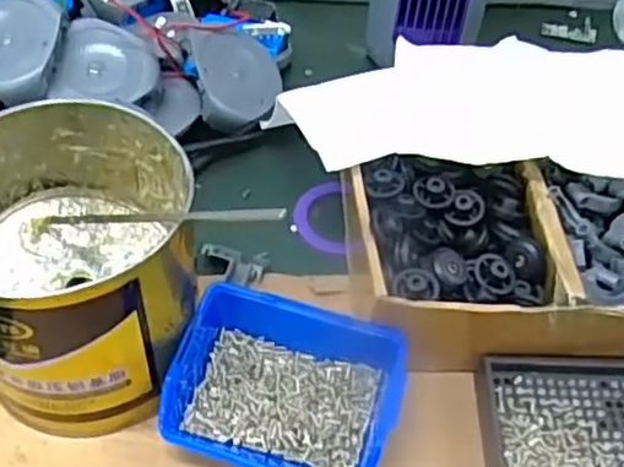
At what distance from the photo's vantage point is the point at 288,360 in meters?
0.42

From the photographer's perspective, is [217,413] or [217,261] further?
[217,261]

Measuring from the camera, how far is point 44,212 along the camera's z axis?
16.28 inches

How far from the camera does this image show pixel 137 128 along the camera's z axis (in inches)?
15.23

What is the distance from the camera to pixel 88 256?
0.42m

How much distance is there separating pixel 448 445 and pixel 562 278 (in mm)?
106

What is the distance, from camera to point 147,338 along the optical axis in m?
0.37

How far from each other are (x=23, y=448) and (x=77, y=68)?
246mm

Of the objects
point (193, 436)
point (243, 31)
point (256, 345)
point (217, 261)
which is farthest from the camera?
point (243, 31)

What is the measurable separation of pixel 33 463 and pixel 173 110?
0.25m

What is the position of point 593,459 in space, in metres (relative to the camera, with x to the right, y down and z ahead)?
(0.143, 0.114, 0.398)

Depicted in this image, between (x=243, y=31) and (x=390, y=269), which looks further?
(x=243, y=31)

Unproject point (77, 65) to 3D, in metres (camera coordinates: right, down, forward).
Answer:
(-0.155, -0.111, 0.509)

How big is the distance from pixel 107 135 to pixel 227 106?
0.465 ft

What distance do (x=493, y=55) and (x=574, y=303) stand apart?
194mm

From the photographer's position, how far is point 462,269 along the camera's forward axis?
41.5cm

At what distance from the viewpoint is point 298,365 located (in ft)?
1.39

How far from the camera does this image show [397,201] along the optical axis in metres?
0.43

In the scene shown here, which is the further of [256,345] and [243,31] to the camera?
[243,31]

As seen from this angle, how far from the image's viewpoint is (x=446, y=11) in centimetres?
55.0

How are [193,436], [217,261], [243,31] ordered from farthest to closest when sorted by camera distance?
[243,31] → [217,261] → [193,436]

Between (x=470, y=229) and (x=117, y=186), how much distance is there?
0.20 metres

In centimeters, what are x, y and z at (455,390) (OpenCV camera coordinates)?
(7.9, 8.6, 43.0)
